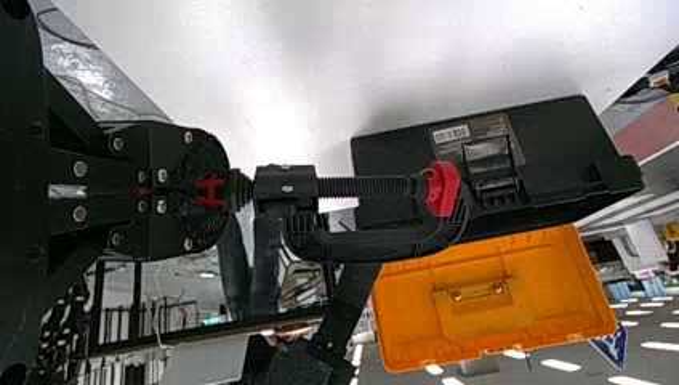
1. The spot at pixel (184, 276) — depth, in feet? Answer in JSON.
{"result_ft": 14.5}
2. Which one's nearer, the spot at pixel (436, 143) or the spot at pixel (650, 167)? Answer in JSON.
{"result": "spot at pixel (436, 143)"}
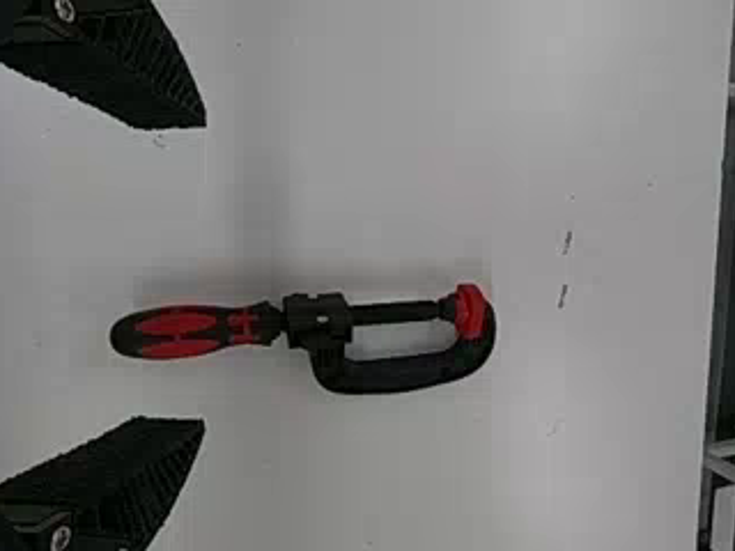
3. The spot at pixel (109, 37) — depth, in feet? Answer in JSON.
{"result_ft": 0.5}
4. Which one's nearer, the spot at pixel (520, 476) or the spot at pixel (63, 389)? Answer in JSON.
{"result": "spot at pixel (63, 389)"}
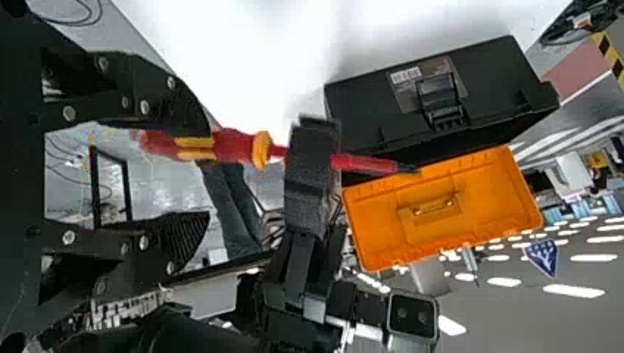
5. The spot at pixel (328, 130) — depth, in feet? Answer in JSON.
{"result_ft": 0.7}
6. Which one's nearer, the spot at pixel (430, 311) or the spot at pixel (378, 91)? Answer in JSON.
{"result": "spot at pixel (430, 311)"}
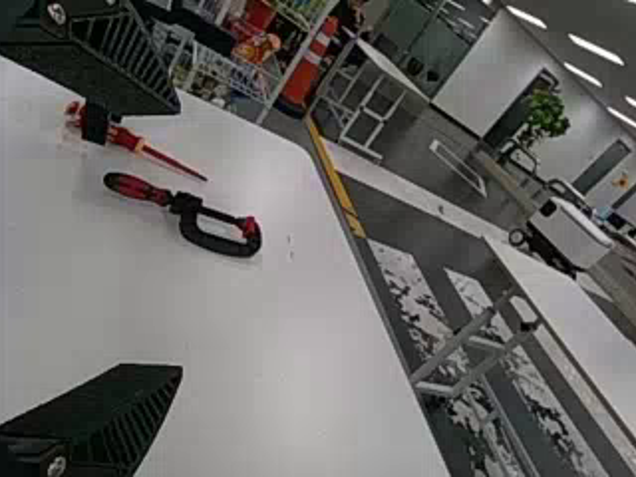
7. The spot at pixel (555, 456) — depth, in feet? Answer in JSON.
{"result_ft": 6.6}
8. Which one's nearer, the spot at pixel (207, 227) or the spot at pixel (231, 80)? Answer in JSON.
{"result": "spot at pixel (207, 227)"}
